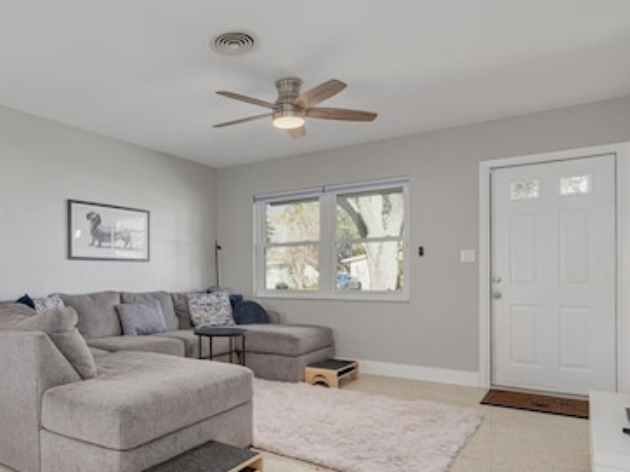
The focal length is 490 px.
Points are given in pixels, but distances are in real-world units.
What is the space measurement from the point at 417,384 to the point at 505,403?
83cm

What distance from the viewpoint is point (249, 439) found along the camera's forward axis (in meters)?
2.70

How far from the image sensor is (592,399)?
2.75 meters

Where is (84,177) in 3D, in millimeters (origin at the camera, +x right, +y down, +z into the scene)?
(-2231, -565, 4464)

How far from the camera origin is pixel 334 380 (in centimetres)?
435

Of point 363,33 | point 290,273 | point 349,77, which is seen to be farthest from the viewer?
point 290,273

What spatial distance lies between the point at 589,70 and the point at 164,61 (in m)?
2.88

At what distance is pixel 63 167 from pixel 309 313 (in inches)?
119

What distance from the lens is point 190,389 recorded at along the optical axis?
228 centimetres

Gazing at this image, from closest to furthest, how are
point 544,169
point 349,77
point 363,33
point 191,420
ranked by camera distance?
point 191,420, point 363,33, point 349,77, point 544,169

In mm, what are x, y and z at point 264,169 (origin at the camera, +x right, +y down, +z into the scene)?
(-651, -799, 6031)

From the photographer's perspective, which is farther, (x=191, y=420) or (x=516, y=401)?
(x=516, y=401)

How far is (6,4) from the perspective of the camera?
2.37 meters

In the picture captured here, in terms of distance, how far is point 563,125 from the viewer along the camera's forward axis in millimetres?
4628

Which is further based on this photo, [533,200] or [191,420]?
[533,200]

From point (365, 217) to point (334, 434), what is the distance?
9.35ft

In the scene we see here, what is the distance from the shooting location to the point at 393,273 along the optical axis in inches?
208

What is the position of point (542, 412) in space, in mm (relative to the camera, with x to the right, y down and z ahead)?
(1656, 1334, 3899)

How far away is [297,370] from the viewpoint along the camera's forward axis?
4532 mm

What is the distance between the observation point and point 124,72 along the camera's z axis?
10.7 ft

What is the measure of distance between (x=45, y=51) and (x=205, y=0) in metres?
1.16

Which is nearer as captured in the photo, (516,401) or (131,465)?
(131,465)

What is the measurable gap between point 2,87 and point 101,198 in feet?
4.82
